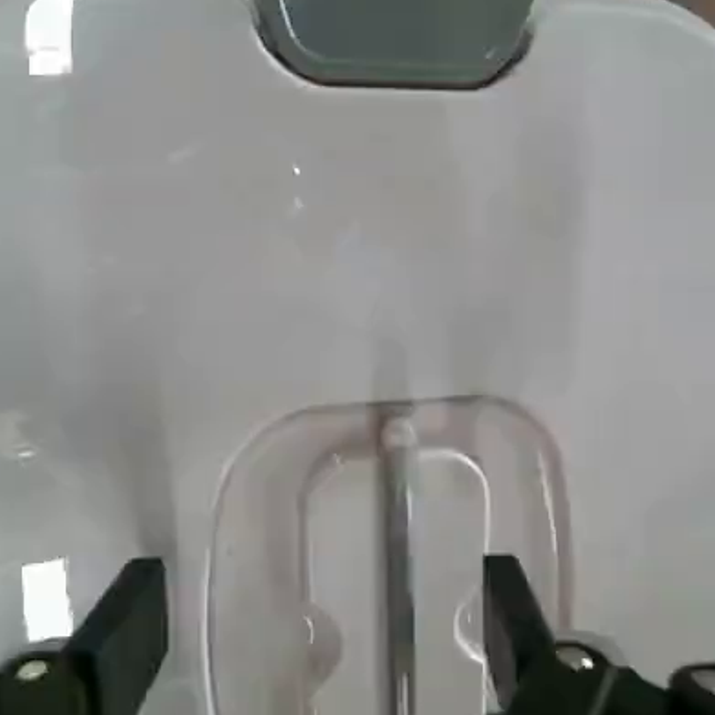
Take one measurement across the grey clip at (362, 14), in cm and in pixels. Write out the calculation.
True size ≈ 6.2 cm
Opposite edges: (257, 7), (527, 25)
Size in pixels = √((527 − 257)² + (25 − 7)²) = 271 px
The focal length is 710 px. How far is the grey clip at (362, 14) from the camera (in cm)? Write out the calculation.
Depth = focal length × true size ÷ size in pixels = 710 × 6.2 ÷ 271 = 16.2 cm
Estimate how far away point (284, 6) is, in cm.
15.2
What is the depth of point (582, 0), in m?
0.169
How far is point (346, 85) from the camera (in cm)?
16.1
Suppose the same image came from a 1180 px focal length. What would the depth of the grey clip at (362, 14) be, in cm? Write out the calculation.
Depth = focal length × true size ÷ size in pixels = 1180 × 6.2 ÷ 271 = 27.0 cm
